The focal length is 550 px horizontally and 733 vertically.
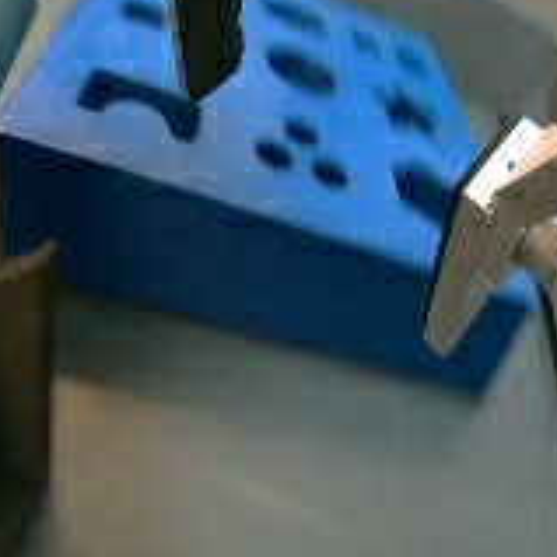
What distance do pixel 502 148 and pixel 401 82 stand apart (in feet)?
0.832

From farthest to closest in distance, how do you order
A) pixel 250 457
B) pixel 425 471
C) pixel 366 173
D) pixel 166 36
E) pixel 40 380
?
pixel 166 36
pixel 366 173
pixel 425 471
pixel 250 457
pixel 40 380

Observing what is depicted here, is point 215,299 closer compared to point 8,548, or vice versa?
point 8,548

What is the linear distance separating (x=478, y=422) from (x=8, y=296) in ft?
0.677

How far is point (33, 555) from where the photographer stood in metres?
0.166

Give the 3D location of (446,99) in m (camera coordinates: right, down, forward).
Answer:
(0.110, -0.087, 0.353)

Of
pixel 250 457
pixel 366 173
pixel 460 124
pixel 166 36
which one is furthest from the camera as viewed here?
pixel 460 124

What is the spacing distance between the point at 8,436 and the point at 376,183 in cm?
17.2

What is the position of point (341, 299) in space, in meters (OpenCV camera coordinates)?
(0.027, 0.007, 0.237)

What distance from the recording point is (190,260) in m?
0.227

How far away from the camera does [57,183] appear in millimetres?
211

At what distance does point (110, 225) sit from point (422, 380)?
152 millimetres

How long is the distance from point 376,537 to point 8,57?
0.558 ft

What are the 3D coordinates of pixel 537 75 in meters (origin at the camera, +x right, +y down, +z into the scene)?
(0.236, -0.139, 0.490)

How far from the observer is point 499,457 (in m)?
0.247

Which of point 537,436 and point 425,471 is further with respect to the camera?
point 537,436

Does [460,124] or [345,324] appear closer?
[345,324]

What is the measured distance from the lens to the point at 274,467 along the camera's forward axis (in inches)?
8.26

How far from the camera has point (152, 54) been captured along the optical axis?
27.0 centimetres

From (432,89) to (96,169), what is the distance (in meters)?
0.234

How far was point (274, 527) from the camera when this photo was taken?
0.194m

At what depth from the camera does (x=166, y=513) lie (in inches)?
7.35

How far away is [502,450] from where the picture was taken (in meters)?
0.250
